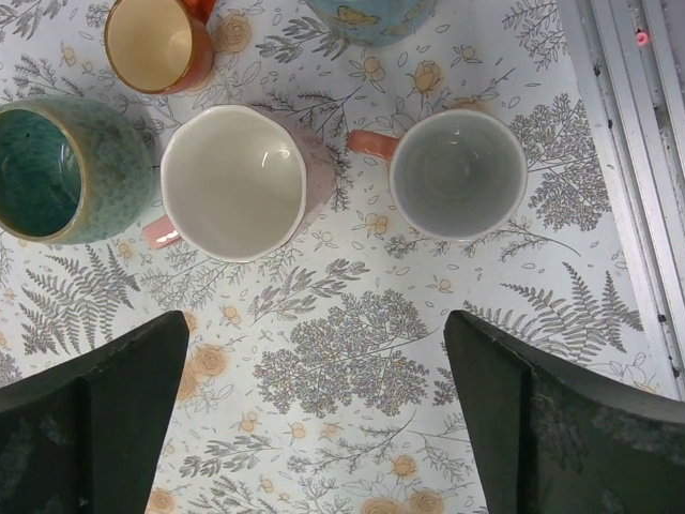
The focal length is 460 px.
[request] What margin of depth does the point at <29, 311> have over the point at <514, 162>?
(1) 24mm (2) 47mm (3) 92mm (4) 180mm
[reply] 4
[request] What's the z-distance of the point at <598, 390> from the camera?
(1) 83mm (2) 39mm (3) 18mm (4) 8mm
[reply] 1
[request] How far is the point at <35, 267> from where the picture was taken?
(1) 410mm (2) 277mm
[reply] 1
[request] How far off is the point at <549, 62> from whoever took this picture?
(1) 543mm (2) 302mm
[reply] 2
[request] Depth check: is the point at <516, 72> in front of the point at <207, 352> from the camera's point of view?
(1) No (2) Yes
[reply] 2
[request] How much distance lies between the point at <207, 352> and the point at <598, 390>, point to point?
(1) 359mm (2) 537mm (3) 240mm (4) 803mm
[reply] 1
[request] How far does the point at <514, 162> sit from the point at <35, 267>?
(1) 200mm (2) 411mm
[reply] 2
